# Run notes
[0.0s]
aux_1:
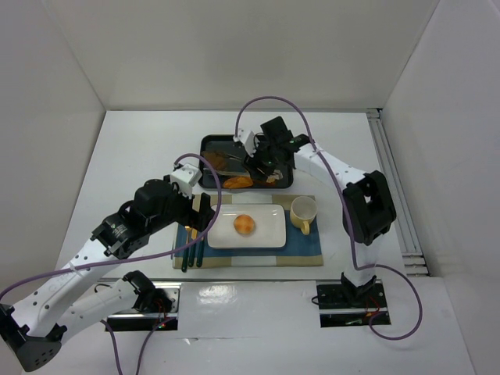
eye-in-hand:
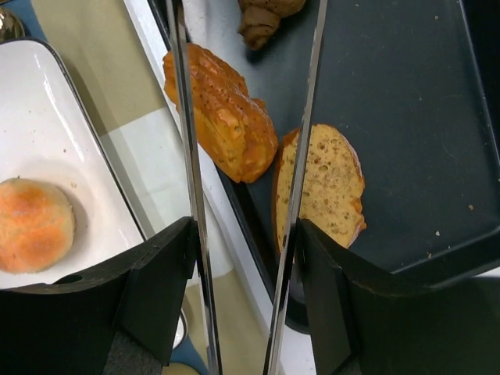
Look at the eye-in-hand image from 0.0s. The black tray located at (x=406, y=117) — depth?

0.251 metres, roughly.

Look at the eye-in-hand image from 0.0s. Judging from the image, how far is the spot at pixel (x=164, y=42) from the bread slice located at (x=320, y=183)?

I get 0.159 metres.

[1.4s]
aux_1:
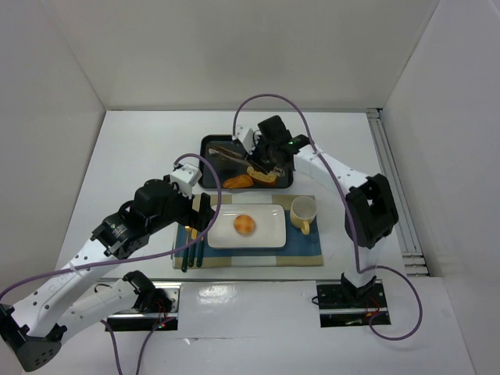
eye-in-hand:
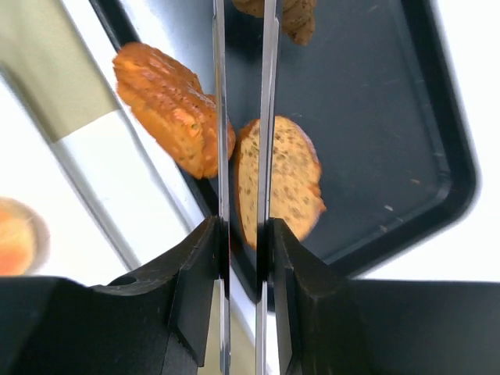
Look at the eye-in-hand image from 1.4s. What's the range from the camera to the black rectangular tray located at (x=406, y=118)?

Somewhere near 0.282 metres.

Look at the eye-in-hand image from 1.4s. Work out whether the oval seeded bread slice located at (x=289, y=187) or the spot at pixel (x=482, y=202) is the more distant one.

The spot at pixel (x=482, y=202) sits farther back.

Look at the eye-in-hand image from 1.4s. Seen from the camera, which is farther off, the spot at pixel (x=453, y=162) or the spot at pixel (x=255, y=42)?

That would be the spot at pixel (x=453, y=162).

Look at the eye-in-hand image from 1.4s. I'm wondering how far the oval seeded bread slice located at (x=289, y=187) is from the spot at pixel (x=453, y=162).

Around 0.170 metres, point to point.

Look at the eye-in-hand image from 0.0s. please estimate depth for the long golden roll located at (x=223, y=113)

0.197 metres from the camera.

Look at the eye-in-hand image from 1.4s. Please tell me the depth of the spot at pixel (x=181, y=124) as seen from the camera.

I'd estimate 0.202 metres.

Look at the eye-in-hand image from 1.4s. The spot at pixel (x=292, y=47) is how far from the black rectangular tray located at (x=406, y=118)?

roughly 0.125 metres

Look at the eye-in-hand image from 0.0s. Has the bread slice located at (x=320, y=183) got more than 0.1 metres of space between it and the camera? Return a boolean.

True

